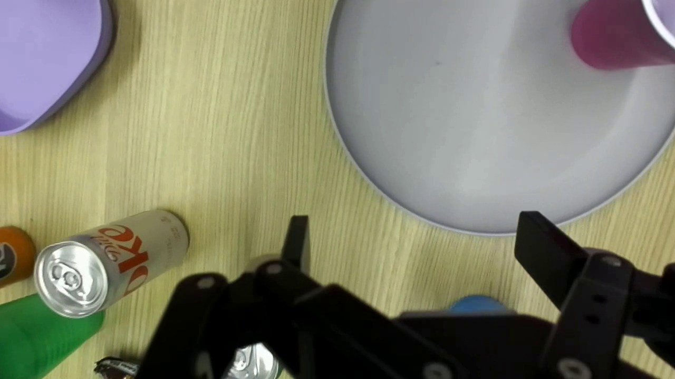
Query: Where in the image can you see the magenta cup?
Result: (x=615, y=37)
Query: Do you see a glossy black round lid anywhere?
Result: No.
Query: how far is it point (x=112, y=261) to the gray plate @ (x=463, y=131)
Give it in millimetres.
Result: It's about 277 mm.
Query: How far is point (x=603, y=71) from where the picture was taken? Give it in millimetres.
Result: It's about 294 mm away.
